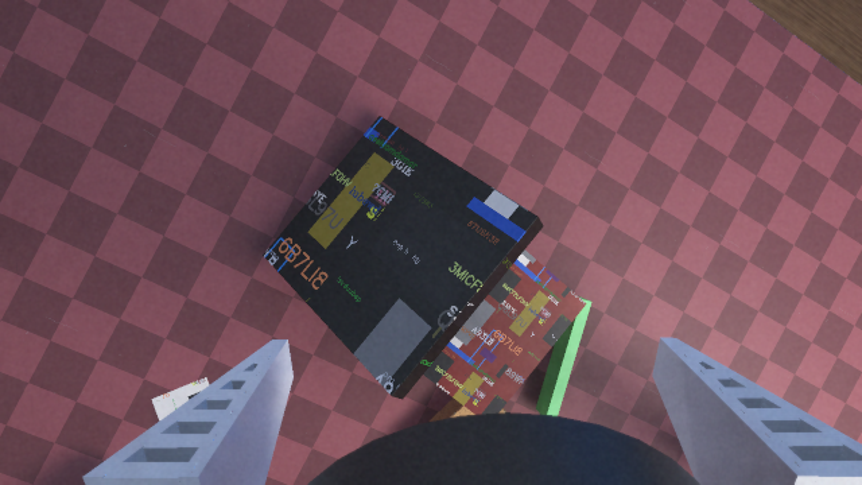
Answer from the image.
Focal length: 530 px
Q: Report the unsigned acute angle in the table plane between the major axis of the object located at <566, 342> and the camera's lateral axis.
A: about 74°
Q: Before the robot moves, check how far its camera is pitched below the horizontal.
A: about 78°
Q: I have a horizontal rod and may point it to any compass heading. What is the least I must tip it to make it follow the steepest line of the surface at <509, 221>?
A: about 45°
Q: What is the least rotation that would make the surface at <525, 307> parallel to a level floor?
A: about 0°
